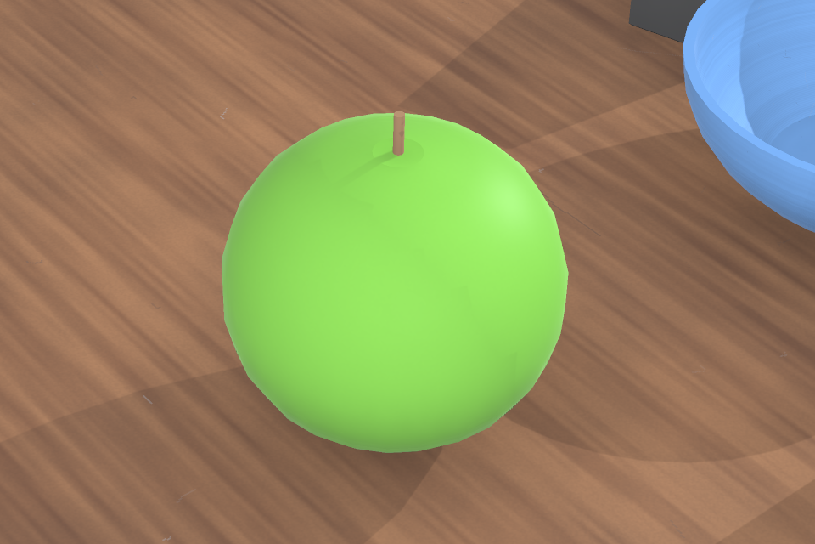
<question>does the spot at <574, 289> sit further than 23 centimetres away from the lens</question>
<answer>Yes.</answer>
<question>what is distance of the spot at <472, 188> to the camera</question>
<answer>~48.3 centimetres.</answer>
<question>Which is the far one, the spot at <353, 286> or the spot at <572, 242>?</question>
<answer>The spot at <572, 242>.</answer>
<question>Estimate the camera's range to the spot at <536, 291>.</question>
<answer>~48.5 centimetres.</answer>
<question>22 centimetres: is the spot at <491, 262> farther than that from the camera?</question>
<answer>Yes.</answer>
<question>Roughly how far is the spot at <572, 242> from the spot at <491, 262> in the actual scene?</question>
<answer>~11.1 centimetres.</answer>
